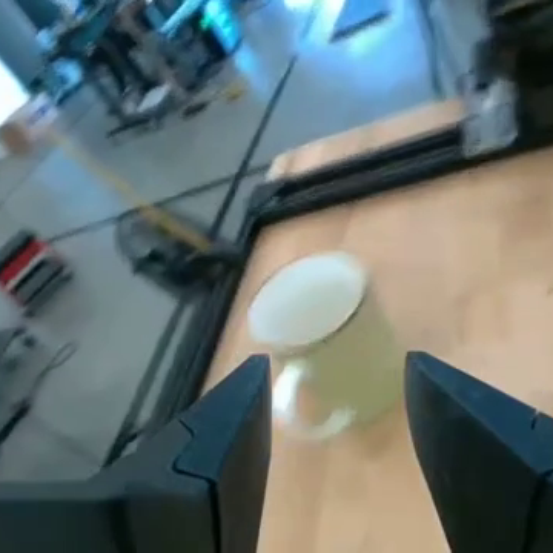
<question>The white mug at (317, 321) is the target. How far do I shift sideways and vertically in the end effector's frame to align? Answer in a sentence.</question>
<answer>To center the white mug at (317, 321) on the tool axis, the gripper moves 0.8 centimeters to the right and 8.0 centimeters down.</answer>
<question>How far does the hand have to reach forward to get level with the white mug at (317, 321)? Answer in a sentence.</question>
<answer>Only counting the approach direction, the white mug at (317, 321) is forward of the fingertip plane by 20.1 centimeters.</answer>
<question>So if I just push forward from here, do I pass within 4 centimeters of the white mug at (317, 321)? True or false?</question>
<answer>false</answer>
